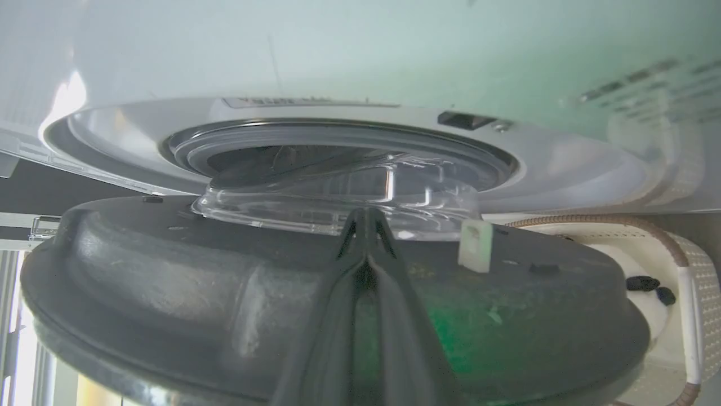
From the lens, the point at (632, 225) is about 318 mm away.
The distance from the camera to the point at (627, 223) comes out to 320 mm.
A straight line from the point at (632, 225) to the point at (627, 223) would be 6 mm long.
